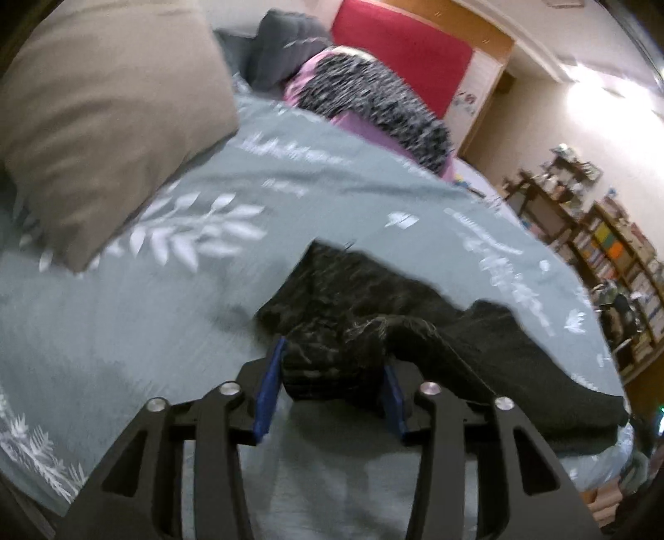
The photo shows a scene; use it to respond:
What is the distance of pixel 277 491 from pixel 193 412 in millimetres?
108

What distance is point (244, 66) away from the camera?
2.662 ft

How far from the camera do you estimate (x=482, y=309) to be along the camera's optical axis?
0.995 feet

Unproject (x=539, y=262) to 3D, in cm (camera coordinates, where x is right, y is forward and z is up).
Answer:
(70.1, 63.3, 3.9)

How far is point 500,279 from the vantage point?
1.524 ft

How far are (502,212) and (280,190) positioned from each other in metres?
1.91

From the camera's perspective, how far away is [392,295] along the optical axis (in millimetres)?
253

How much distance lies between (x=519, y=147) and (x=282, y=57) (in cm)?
422.5

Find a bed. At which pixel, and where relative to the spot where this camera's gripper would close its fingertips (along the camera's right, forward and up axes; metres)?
(124, 332), offset (-0.157, 0.016, -0.010)

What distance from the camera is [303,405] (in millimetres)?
170

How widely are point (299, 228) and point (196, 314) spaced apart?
16.6 cm

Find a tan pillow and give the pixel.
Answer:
(103,116)

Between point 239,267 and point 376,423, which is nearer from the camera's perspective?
point 376,423

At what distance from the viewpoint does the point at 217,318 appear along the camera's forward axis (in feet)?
0.65

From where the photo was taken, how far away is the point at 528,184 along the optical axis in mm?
2691

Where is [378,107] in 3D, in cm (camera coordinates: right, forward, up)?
(20.0, 84.8, 66.2)

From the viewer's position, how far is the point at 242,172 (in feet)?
1.14

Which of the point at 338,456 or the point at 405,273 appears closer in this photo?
the point at 338,456

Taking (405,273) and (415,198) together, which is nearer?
(405,273)
